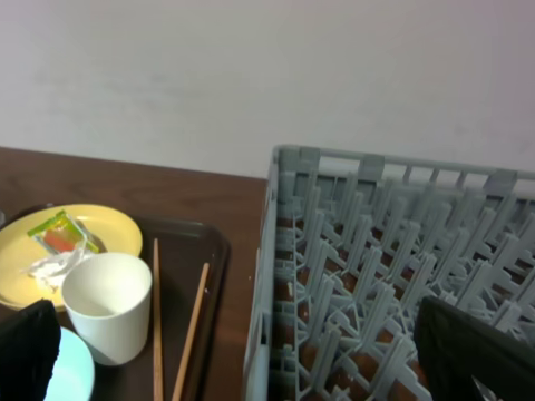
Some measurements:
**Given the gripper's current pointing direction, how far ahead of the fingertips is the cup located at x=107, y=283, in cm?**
Looks like 21 cm.

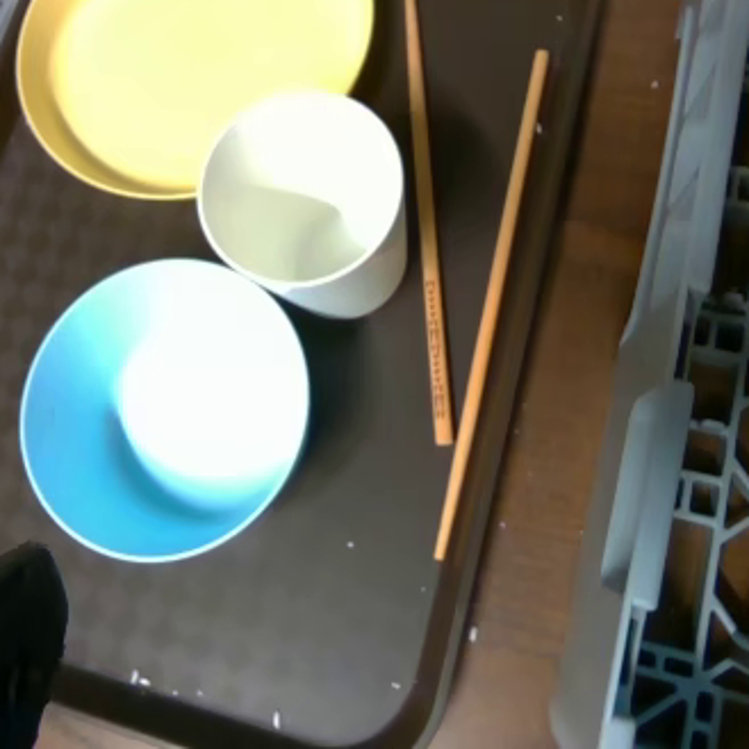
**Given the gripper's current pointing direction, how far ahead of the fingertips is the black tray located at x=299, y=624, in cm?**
Looks like 16 cm.

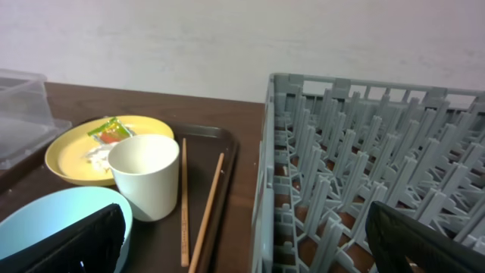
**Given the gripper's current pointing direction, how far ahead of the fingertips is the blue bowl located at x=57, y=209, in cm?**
Looks like 13 cm.

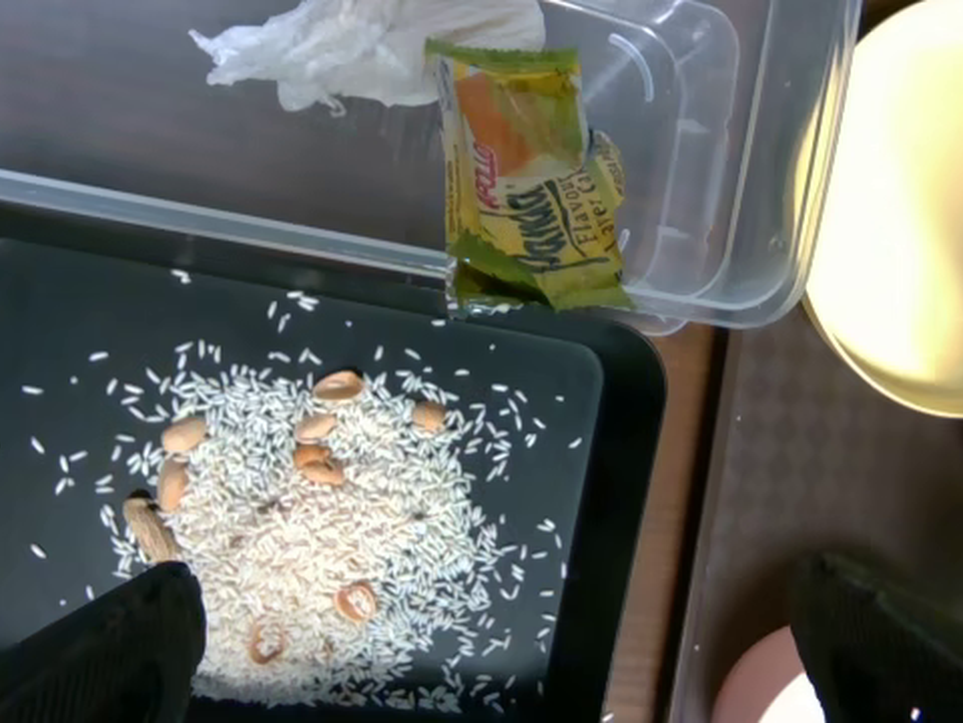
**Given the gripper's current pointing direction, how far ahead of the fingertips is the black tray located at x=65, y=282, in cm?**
Looks like 16 cm.

